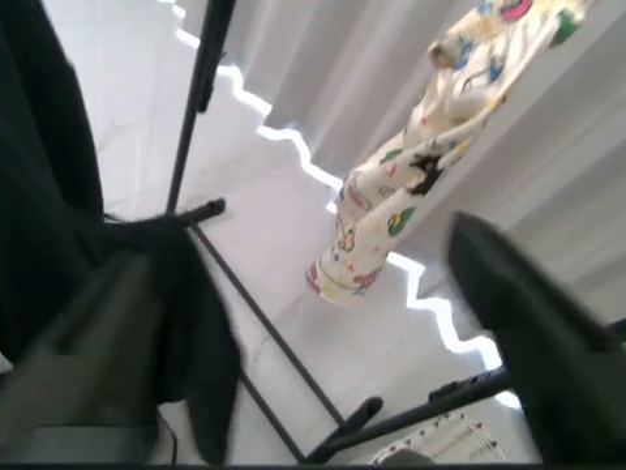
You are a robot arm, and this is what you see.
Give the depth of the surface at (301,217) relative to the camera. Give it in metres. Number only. 1.40
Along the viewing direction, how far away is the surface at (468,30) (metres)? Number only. 0.34
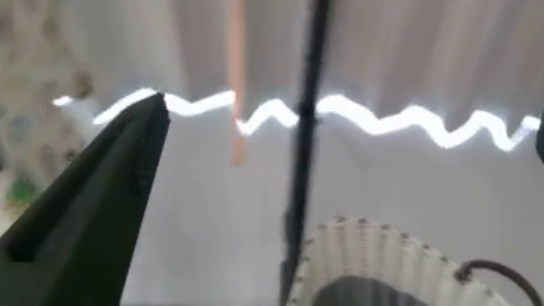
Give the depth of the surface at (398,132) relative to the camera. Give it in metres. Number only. 1.48
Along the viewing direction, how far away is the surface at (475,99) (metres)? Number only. 1.41
